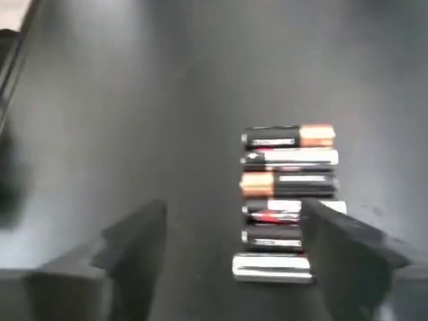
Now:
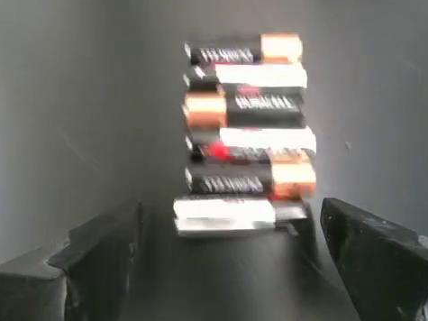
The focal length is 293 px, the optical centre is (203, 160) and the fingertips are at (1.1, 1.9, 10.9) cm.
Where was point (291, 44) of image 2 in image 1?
[325, 132]
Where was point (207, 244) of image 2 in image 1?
[259, 289]
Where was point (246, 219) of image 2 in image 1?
[287, 269]
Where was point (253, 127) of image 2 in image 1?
[294, 197]
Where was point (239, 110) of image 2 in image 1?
[283, 184]
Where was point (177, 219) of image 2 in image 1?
[235, 267]
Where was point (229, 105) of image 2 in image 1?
[275, 181]
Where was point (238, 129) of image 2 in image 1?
[282, 199]
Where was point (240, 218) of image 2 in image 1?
[282, 268]
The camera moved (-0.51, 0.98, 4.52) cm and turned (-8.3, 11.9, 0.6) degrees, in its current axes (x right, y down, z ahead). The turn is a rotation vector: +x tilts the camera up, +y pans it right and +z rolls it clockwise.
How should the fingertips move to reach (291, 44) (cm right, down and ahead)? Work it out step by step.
In image 1: (325, 132)
Lens distortion: small
Without the rotation = (325, 132) rotated by (8.3, -11.9, -0.6) degrees = (260, 90)
Shift in y = 90 - 44 = 46 px
Pixels from centre = 90 - 160 = -70 px
Depth = (focal length * move down - pixels from centre * move ahead) / shift = (293 * 0.98 - (-70) * 4.52) / 46 = (287.14 - (-316.4)) / 46 = 603.54 / 46 = 13.1 cm
Right of the camera = (x - centre x) * depth / focal length = (291 - 203) * 13.1 / 293 = 3.9 cm
Down from the camera = (y - centre y) * depth / focal length = (44 - 160) * 13.1 / 293 = -5.2 cm
Offset = (right, down, depth) - fingertips = (3.9, -5.2, 13.1) - (1.1, 1.9, 10.9) = (2.8, -7.1, 2.2) cm
Would closing now pinch that exact spot? no
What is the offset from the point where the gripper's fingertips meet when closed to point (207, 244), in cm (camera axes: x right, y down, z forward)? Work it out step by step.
In image 1: (259, 289)
Lens distortion: small, but the point shifts too little to triangulate reliably
Depth ~ 12.2 cm
Right of the camera = (x - centre x) * depth / focal length = (207 - 203) * 12.2 / 293 = 0.2 cm
Down from the camera = (y - centre y) * depth / focal length = (244 - 160) * 12.2 / 293 = 3.5 cm
Offset = (right, down, depth) - fingertips = (0.2, 3.5, 12.2) - (1.1, 1.9, 10.9) = (-0.9, 1.6, 1.3) cm
Would closing now pinch that exact spot? no
